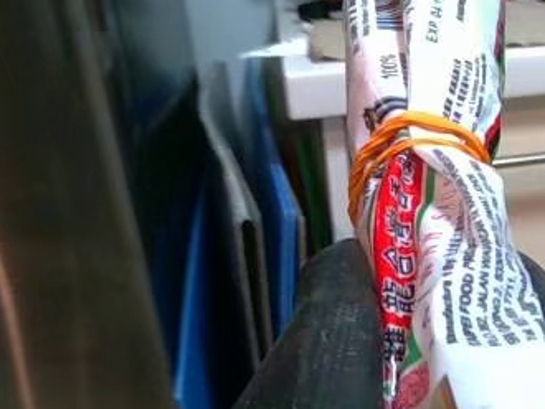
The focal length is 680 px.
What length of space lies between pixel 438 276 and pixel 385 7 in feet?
0.238

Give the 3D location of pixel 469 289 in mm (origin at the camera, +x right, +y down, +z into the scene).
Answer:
(20, 9, 67)

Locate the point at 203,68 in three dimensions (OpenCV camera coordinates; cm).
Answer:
(-10.4, -21.3, 109.4)

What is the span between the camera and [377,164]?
0.320 ft

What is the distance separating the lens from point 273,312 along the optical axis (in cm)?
49.4

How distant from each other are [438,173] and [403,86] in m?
0.026

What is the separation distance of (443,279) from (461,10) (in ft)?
0.229

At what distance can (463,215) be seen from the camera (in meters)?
0.079

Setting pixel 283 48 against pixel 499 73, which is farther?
pixel 283 48

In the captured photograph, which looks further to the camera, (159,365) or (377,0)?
(159,365)

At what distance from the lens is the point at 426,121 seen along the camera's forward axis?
10.0cm

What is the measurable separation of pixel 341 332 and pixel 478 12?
78 millimetres

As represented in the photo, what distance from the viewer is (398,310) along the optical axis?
0.078 meters

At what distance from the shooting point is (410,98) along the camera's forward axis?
10.5cm

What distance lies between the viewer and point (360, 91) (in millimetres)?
116

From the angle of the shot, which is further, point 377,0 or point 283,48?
point 283,48

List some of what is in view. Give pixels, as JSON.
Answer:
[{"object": "orange rubber band", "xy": [415, 139]}]

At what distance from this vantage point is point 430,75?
4.24 inches
